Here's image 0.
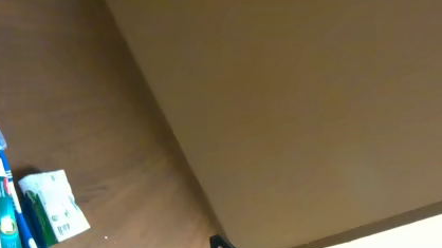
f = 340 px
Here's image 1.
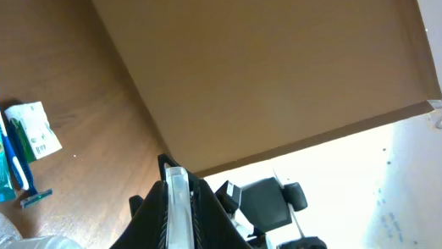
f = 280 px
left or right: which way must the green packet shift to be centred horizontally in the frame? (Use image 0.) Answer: Right.
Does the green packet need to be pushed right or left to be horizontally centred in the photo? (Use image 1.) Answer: Right.
